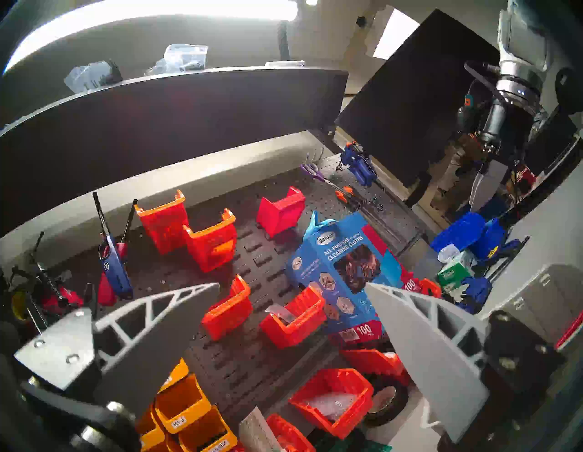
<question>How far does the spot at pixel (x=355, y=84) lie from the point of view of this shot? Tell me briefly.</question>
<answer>1.195 meters.</answer>
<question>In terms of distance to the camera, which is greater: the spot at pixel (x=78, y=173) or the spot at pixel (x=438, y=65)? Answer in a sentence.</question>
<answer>The spot at pixel (x=438, y=65) is farther.</answer>
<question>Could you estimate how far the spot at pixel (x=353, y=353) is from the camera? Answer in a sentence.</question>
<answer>I'd say 0.456 meters.</answer>
